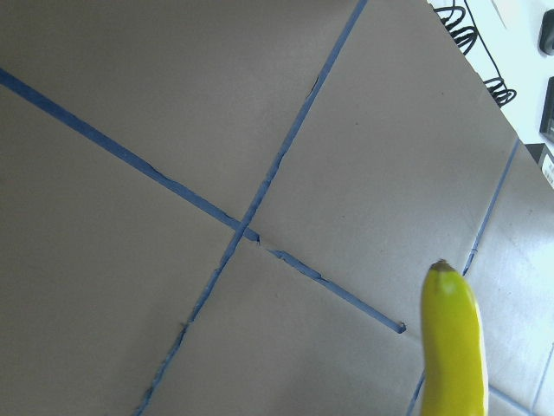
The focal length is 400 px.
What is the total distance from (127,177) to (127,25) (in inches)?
5.02

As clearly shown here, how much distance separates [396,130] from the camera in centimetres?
53.2

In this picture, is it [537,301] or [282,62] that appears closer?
[282,62]

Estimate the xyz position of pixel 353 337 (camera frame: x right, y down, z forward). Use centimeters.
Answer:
(9.8, 16.4, 51.8)

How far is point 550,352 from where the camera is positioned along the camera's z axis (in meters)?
0.852

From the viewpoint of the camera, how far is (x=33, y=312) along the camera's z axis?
1.042 ft

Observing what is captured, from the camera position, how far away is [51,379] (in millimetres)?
329

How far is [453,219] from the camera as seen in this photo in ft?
2.023

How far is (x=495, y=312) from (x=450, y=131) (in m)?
0.344

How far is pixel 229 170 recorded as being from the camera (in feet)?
1.320

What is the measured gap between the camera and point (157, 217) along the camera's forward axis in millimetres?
366

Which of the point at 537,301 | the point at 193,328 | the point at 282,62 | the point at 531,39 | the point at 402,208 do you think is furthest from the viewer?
the point at 531,39

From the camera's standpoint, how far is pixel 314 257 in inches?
18.59

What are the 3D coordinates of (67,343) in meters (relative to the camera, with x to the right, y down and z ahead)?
(-0.174, 0.110, 0.333)

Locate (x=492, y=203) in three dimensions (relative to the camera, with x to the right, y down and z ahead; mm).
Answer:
(360, -12, 675)

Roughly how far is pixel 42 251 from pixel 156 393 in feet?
0.551

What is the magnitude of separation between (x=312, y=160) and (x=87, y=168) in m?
0.235

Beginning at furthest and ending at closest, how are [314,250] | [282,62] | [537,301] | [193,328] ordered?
[537,301]
[314,250]
[282,62]
[193,328]

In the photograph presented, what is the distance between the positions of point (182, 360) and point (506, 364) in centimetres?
64.7

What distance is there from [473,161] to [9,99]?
609 millimetres

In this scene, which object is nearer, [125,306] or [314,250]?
[125,306]

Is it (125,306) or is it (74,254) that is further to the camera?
(125,306)

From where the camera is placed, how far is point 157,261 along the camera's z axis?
1.210ft
